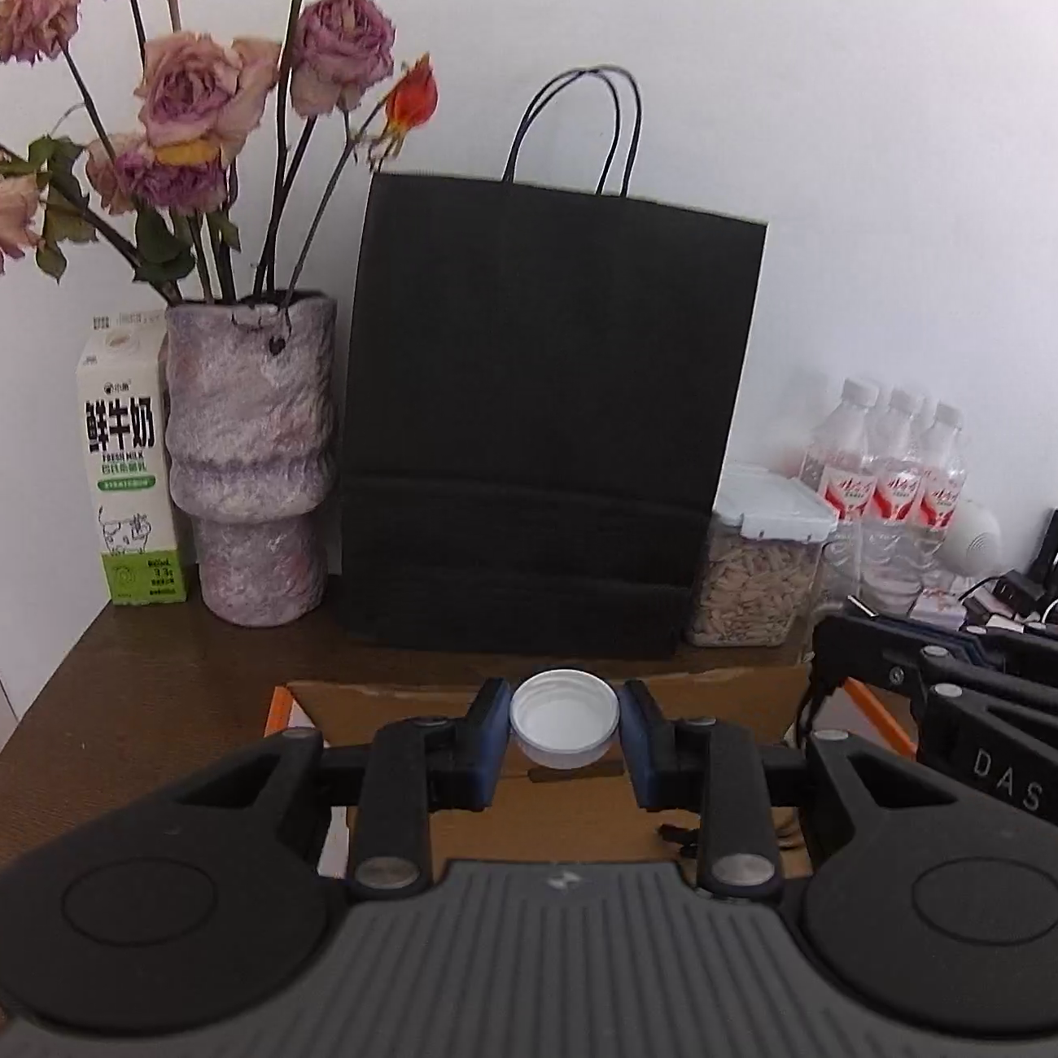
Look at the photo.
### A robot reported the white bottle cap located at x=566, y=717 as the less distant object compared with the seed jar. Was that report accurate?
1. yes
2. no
1

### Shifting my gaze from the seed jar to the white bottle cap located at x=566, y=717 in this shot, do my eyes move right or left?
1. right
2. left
2

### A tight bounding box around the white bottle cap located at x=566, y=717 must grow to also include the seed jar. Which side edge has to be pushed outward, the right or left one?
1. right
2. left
1

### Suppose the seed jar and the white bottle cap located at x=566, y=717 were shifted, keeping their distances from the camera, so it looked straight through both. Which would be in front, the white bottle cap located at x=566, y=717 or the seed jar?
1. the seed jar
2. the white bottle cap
2

